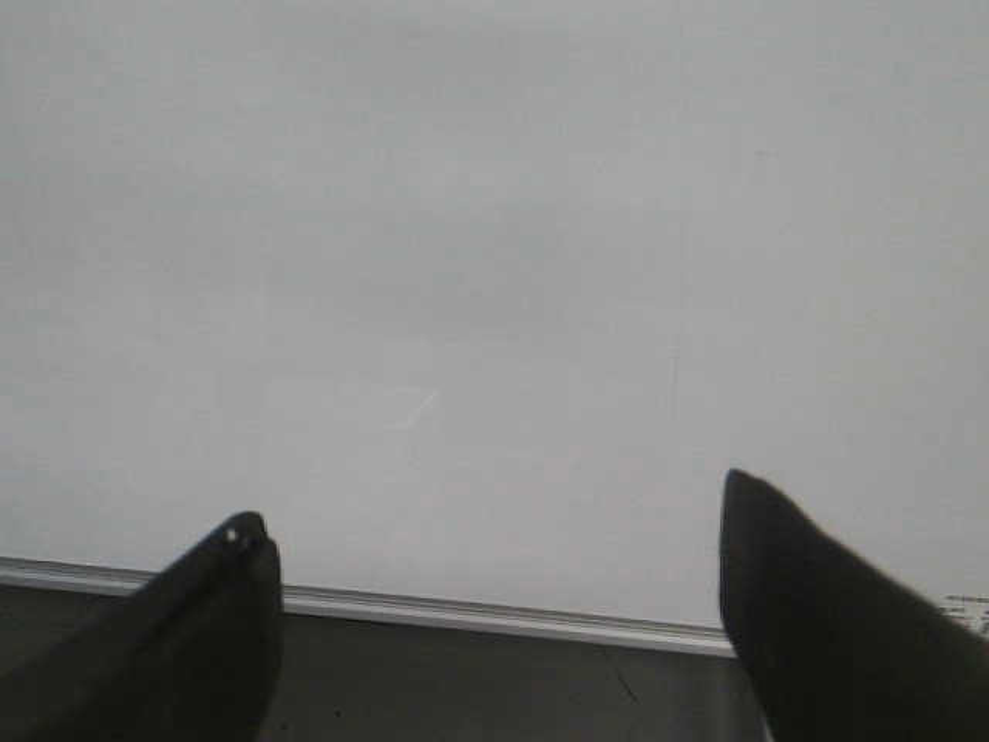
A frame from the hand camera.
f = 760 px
- left/right shift for the whiteboard at pixel column 452, row 286: Left by 21mm.
- the whiteboard at pixel column 452, row 286 z-depth: 333mm.
